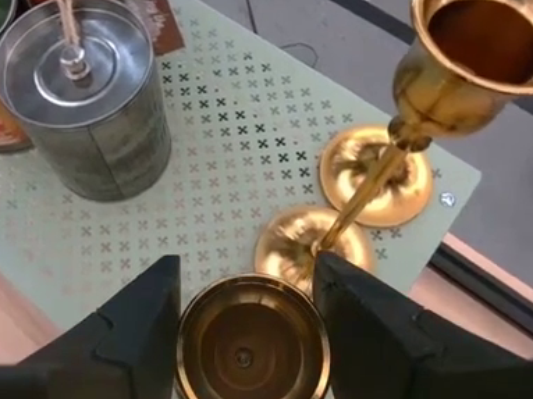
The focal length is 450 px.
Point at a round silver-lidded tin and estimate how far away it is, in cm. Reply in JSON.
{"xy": [78, 93], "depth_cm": 20.8}
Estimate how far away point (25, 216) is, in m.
0.280
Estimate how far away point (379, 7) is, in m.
1.513
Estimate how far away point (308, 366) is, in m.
0.094
